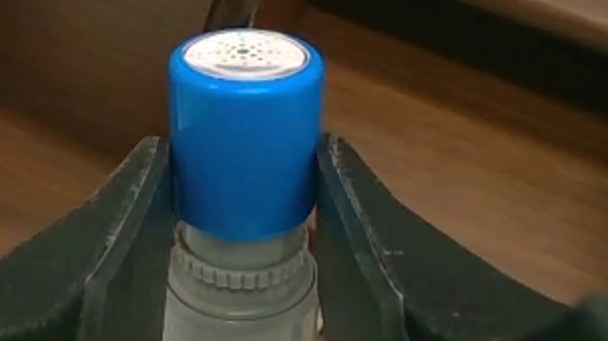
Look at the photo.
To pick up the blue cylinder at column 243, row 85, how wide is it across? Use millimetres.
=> 26 millimetres
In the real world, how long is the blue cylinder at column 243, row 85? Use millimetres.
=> 37 millimetres
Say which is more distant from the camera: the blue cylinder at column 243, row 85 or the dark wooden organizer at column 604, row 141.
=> The dark wooden organizer
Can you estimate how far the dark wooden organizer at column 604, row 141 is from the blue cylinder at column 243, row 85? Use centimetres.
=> 11.0 centimetres
